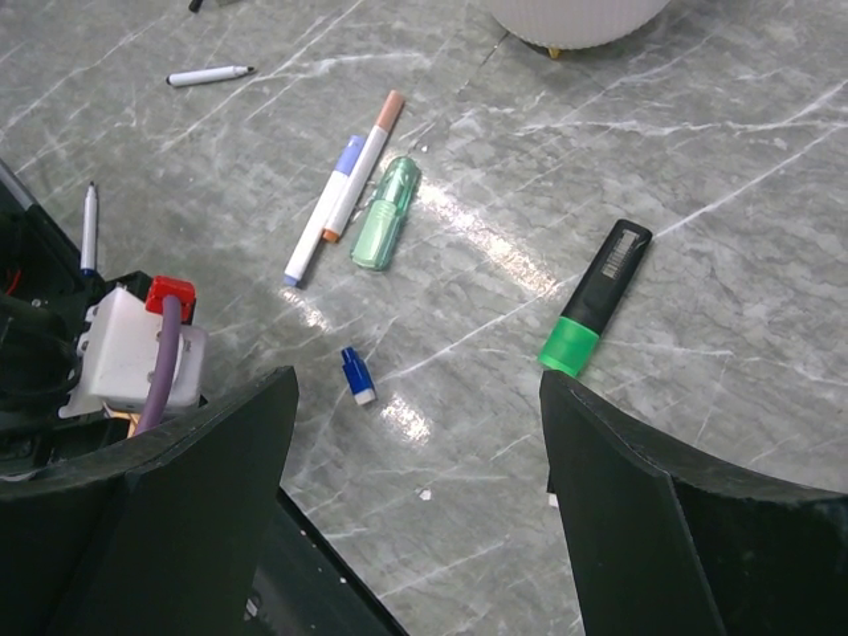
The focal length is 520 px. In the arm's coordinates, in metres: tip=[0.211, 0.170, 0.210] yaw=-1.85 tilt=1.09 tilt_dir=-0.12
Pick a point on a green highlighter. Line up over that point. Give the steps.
Green highlighter: pixel (592, 304)
Going straight down, the gripper lands at: (519, 401)
Error right in the image ≈ 0.049 m
Error up in the image ≈ 0.058 m
Image right, in the arm's axes = (cos(yaw), sin(yaw)) = (cos(-1.85), sin(-1.85)) = (-0.276, -0.961)
Image up, in the arm's axes = (-sin(yaw), cos(yaw)) = (0.961, -0.276)
Move = error right · image right + error up · image up = 0.049 · (-0.276, -0.961) + 0.058 · (0.961, -0.276) = (0.042, -0.063) m
Goal = tip + move = (0.211, 0.170) + (0.042, -0.063) = (0.253, 0.107) m
Distance to move = √(0.042² + (-0.063)²) = 0.076 m
Lined up to begin with (within 0.02 m)? 0.076 ≥ 0.02, so no
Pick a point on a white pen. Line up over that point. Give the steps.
White pen: pixel (190, 78)
Going straight down, the gripper lands at: (519, 401)
Error right in the image ≈ -0.278 m
Error up in the image ≈ 0.278 m
Image right, in the arm's axes = (cos(yaw), sin(yaw)) = (cos(-1.85), sin(-1.85)) = (-0.276, -0.961)
Image up, in the arm's axes = (-sin(yaw), cos(yaw)) = (0.961, -0.276)
Move = error right · image right + error up · image up = -0.278 · (-0.276, -0.961) + 0.278 · (0.961, -0.276) = (0.344, 0.190) m
Goal = tip + move = (0.211, 0.170) + (0.344, 0.190) = (0.555, 0.360) m
Distance to move = √(0.344² + 0.190²) = 0.393 m
Lined up to begin with (within 0.02 m)? 0.393 ≥ 0.02, so no
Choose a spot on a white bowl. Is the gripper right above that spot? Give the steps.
White bowl: pixel (546, 23)
Going straight down, the gripper lands at: (519, 401)
Error right in the image ≈ 0.031 m
Error up in the image ≈ 0.228 m
Image right, in the arm's axes = (cos(yaw), sin(yaw)) = (cos(-1.85), sin(-1.85)) = (-0.276, -0.961)
Image up, in the arm's axes = (-sin(yaw), cos(yaw)) = (0.961, -0.276)
Move = error right · image right + error up · image up = 0.031 · (-0.276, -0.961) + 0.228 · (0.961, -0.276) = (0.211, -0.093) m
Goal = tip + move = (0.211, 0.170) + (0.211, -0.093) = (0.422, 0.077) m
Distance to move = √(0.211² + (-0.093)²) = 0.231 m
Lined up (within 0.02 m)? 0.231 ≥ 0.02, so no
